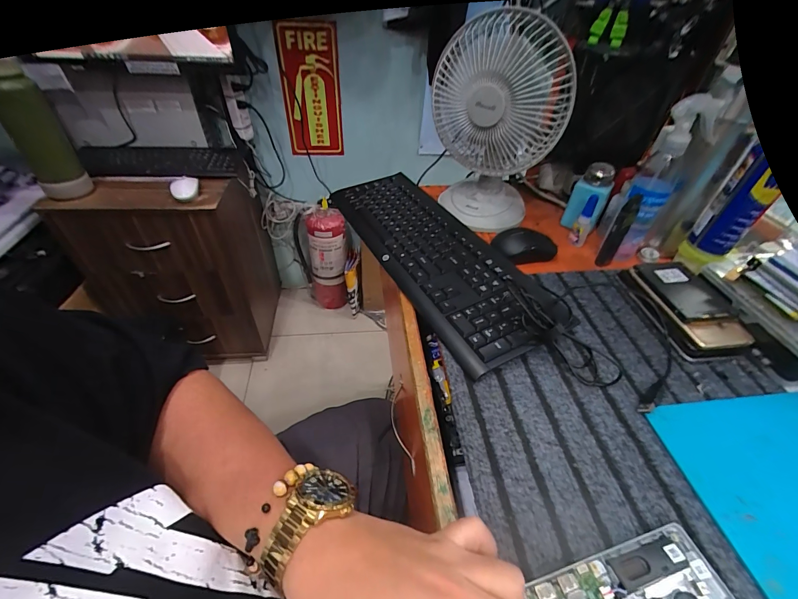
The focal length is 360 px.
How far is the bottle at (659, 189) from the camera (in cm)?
48.1
